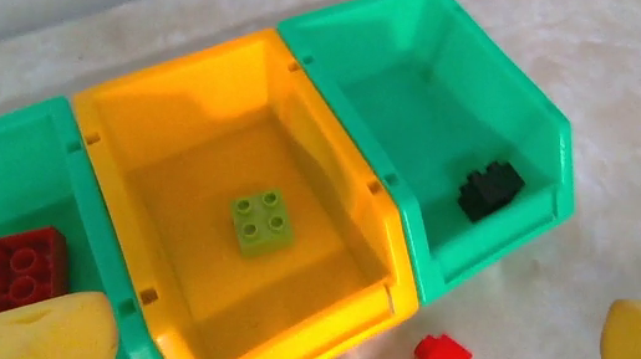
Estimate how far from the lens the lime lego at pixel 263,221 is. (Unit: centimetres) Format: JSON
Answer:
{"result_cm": 28.8}
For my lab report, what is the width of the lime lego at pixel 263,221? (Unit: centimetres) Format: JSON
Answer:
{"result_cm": 3.2}
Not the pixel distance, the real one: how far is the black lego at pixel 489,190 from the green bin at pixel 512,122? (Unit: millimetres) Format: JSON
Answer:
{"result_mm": 47}
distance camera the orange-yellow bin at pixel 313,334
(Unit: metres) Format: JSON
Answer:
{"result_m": 0.240}
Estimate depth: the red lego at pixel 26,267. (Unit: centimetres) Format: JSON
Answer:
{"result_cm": 26.6}
